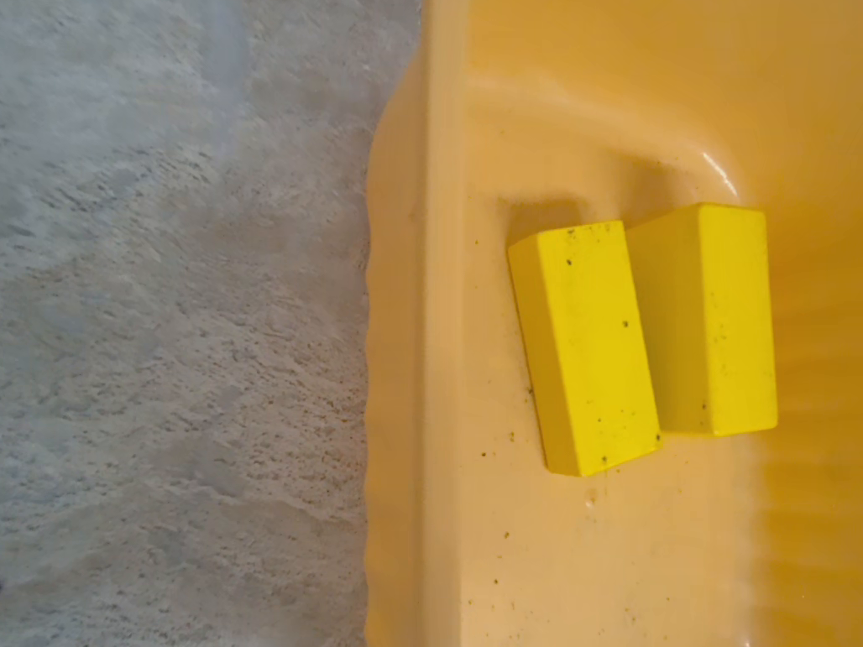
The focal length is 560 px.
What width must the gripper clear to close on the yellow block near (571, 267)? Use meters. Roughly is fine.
It measures about 0.03 m.
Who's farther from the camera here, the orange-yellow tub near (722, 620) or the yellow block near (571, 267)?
Probably the orange-yellow tub.
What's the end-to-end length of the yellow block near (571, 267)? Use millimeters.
Approximately 62 mm.
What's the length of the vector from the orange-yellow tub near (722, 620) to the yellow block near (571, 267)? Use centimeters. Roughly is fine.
Roughly 13 cm in a straight line.
